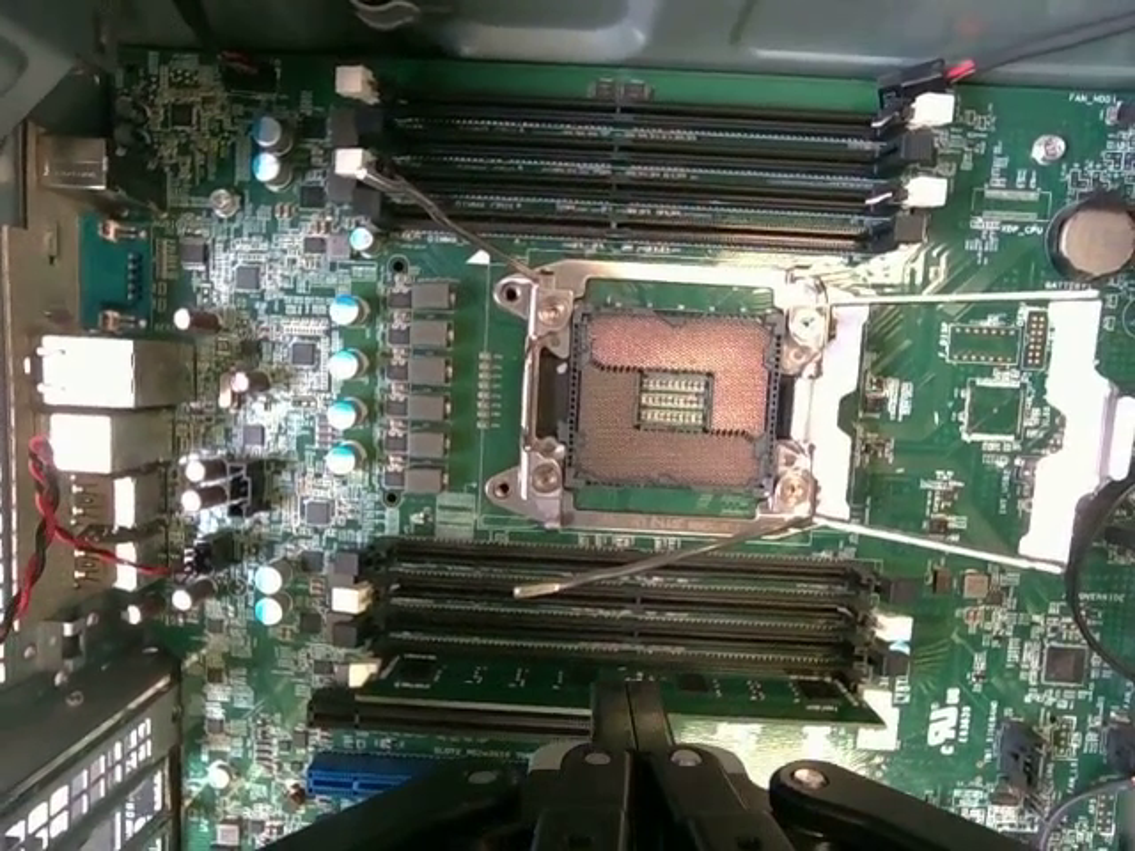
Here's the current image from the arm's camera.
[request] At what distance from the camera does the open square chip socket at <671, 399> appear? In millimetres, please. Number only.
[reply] 200
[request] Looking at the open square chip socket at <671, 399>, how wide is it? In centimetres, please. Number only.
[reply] 8.7
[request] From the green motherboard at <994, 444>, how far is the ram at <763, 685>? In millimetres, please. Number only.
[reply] 97
